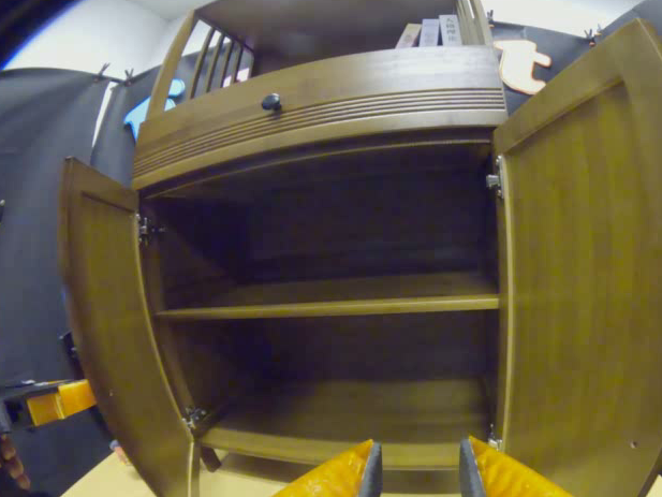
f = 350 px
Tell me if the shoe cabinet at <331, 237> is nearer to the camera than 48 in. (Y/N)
Y
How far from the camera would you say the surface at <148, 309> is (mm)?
503
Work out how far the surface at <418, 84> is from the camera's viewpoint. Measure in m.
0.376
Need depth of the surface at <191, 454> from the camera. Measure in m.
0.511
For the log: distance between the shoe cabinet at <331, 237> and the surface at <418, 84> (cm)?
42.1
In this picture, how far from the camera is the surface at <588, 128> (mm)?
160
